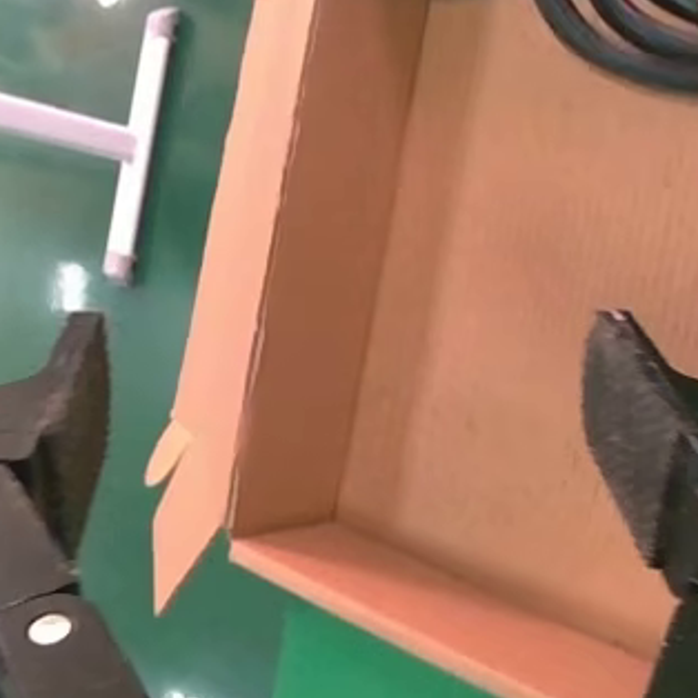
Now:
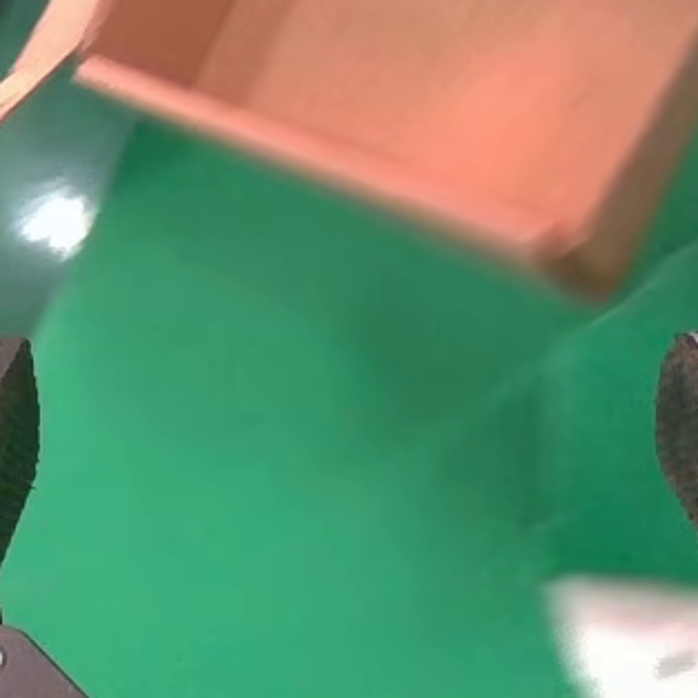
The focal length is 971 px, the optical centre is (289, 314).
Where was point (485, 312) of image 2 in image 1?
out of view
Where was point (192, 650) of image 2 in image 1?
out of view
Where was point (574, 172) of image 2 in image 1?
out of view
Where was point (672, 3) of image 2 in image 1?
out of view
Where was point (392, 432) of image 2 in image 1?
out of view
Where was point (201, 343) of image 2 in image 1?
out of view
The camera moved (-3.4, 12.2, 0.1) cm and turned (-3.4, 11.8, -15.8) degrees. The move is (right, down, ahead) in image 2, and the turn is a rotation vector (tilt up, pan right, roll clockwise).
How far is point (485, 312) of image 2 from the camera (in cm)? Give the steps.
Same point in image 1: out of view, so can't triangulate
Estimated depth: about 28.4 cm
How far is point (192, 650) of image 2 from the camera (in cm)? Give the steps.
Same point in image 1: out of view, so can't triangulate
Estimated depth: about 31.3 cm
